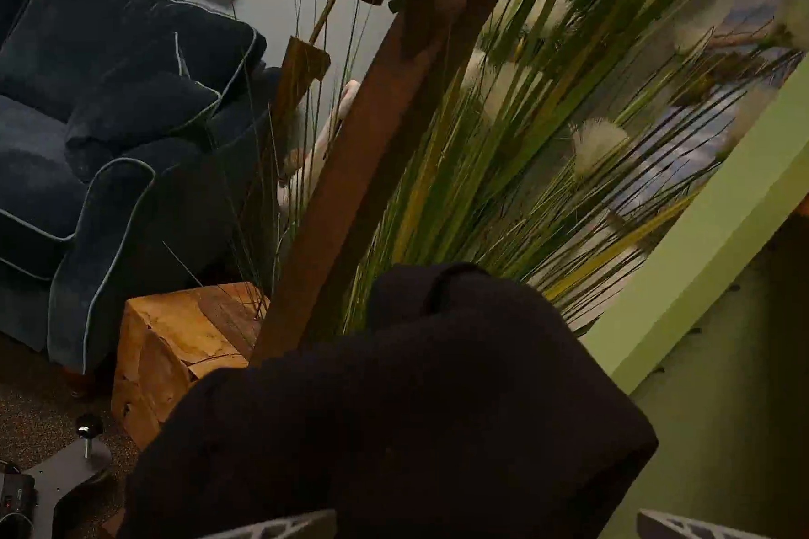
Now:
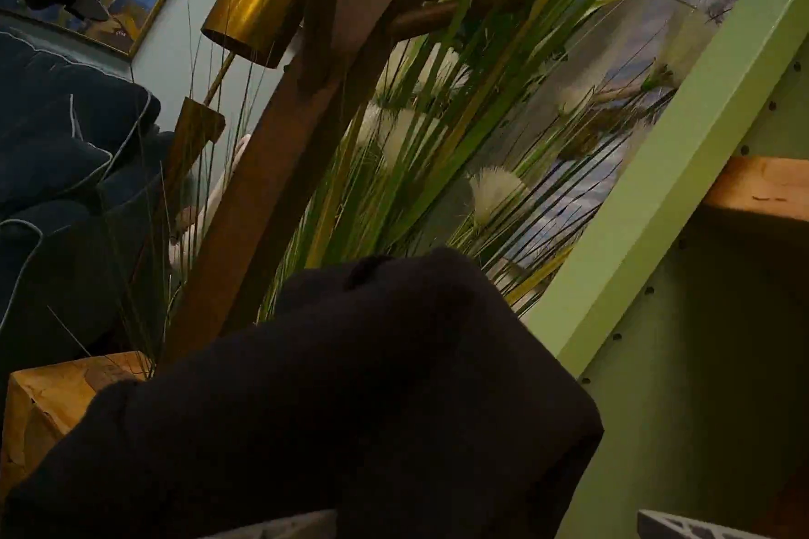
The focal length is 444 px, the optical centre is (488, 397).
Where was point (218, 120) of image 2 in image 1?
[324, 58]
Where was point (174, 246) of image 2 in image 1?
[283, 188]
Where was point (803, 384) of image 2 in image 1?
out of view
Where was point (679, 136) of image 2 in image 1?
[779, 138]
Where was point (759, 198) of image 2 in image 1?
out of view
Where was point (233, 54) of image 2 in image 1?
out of view
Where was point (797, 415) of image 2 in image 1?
out of view
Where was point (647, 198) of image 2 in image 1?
[739, 202]
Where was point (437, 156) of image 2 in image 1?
[539, 112]
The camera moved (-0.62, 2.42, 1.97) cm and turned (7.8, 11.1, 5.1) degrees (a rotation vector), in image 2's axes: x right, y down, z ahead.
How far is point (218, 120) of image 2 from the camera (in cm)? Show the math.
In image 1: (324, 58)
Lens distortion: too large to triangulate
Estimated depth ≈ 99.5 cm
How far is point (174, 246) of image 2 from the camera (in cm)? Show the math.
In image 1: (283, 188)
Lens distortion: too large to triangulate
Estimated depth ≈ 72.4 cm
